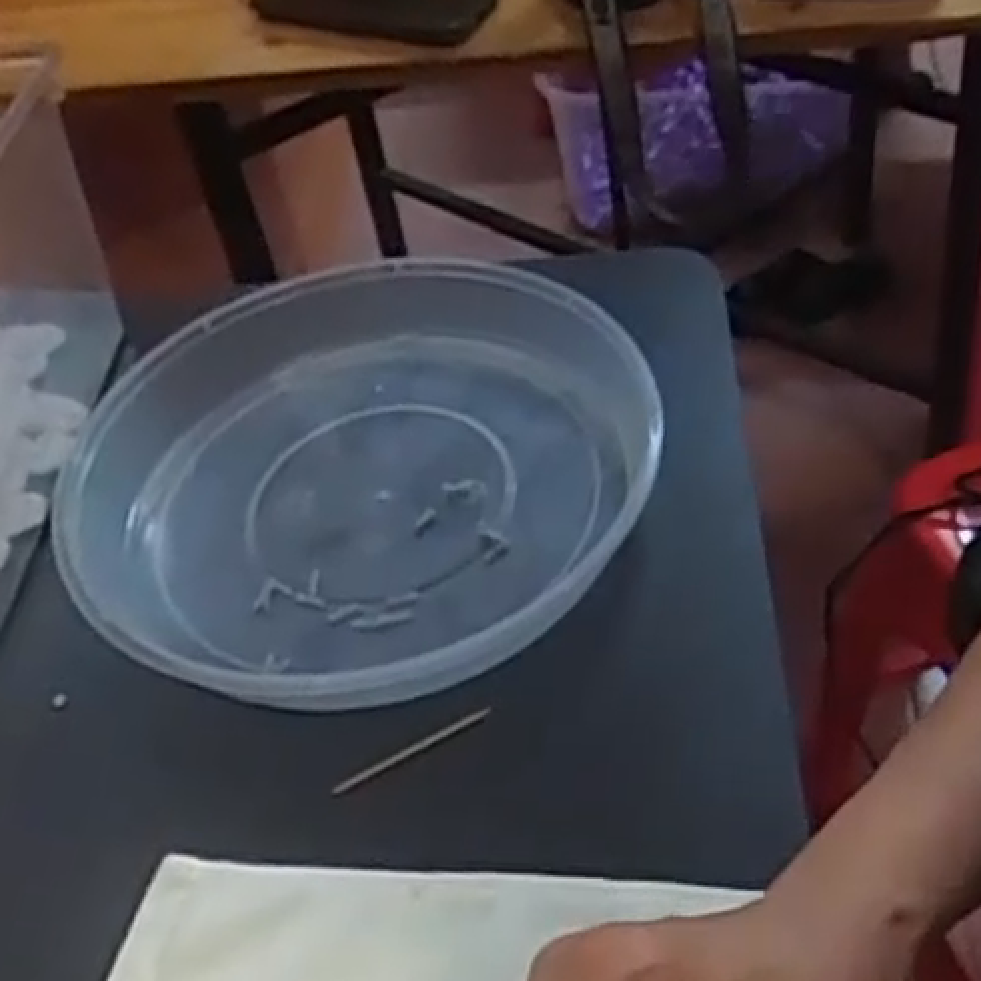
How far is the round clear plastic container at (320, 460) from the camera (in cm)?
53.1
